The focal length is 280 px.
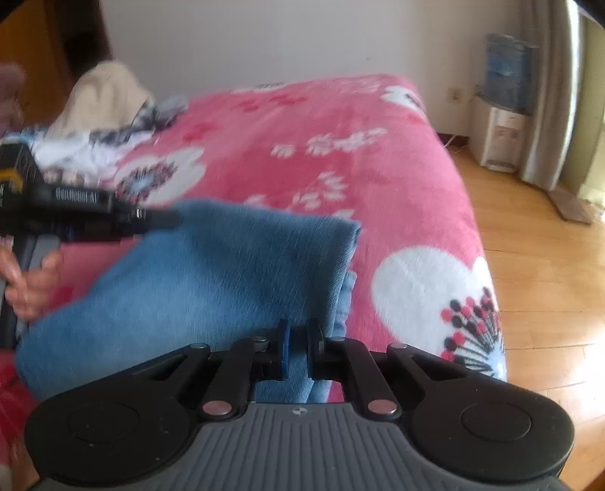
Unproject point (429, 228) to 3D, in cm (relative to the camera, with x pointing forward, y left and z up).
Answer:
(23.9, -11.8, 2.7)

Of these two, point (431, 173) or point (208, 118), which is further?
point (208, 118)

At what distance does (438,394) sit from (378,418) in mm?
16

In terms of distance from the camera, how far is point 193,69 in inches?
51.94

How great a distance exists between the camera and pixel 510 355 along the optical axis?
578 millimetres

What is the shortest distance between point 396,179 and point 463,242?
0.350ft

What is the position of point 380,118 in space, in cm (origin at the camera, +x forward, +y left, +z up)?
(43.1, -13.8, 24.1)

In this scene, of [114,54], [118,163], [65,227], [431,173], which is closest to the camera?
[65,227]

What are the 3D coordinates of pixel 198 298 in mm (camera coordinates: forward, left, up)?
(162, 62, -24)

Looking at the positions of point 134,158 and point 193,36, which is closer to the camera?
point 134,158

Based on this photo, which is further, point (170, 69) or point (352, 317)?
point (170, 69)

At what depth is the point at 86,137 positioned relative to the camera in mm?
374

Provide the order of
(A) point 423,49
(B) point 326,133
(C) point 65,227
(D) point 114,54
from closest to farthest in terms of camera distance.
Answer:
1. (C) point 65,227
2. (B) point 326,133
3. (A) point 423,49
4. (D) point 114,54

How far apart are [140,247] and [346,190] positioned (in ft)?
0.69

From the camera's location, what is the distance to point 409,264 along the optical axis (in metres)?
0.21

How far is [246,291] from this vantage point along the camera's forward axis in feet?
0.53

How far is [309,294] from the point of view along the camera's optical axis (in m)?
0.15

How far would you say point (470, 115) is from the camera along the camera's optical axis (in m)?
1.18

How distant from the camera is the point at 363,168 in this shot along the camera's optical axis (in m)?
0.32

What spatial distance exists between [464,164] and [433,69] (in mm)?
527

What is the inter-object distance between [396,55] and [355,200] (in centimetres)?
132.8

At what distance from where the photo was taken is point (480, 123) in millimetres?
1080

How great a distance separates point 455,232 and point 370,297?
0.377 feet
